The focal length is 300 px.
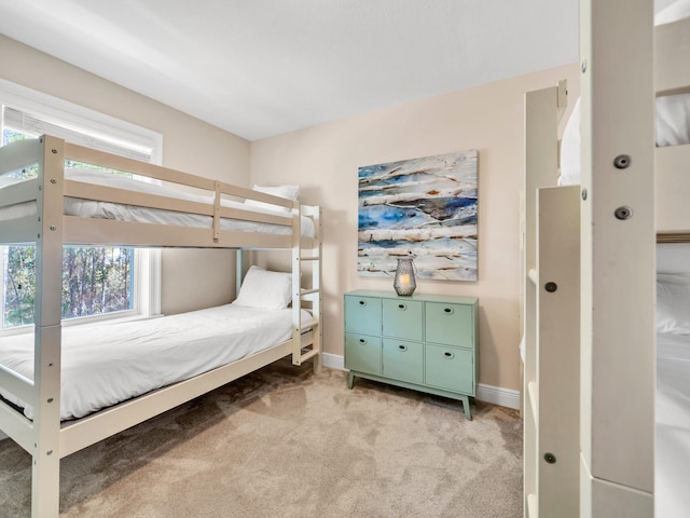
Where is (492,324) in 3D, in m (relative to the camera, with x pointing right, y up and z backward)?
(1.09, -0.48, -2.25)

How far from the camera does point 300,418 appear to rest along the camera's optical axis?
1.97 m

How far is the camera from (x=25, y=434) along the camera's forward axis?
117 centimetres

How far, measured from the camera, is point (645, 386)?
35 centimetres

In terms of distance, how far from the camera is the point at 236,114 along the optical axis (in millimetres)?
2785

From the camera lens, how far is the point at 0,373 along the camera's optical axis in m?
1.29

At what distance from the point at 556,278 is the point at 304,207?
2.48m

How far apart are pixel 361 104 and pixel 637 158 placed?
8.32 ft

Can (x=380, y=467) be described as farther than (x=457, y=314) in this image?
No

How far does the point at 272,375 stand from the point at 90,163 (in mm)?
2052

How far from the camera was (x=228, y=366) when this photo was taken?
6.20 ft

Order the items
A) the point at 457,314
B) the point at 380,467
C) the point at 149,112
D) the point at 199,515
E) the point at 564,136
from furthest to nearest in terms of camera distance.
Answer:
the point at 149,112, the point at 457,314, the point at 380,467, the point at 199,515, the point at 564,136

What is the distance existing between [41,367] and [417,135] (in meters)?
2.62

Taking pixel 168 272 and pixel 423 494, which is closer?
pixel 423 494

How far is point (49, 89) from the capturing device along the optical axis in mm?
1962

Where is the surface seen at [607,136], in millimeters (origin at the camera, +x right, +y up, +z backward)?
(305, 142, -354)

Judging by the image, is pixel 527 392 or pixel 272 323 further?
pixel 272 323

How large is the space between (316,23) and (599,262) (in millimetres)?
1901

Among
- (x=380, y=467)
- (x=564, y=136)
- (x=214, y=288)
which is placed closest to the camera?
(x=564, y=136)

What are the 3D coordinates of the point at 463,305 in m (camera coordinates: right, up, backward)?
(0.78, -0.31, -2.01)

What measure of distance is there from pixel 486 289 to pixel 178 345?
207cm

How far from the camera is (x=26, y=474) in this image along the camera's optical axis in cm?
144

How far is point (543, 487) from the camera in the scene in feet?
1.92
